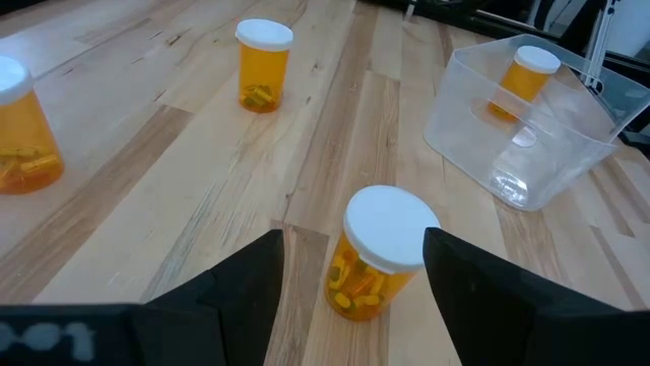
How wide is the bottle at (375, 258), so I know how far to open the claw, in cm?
That'd be about 4.0 centimetres.
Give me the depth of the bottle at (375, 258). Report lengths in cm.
Looks like 14.2 centimetres.
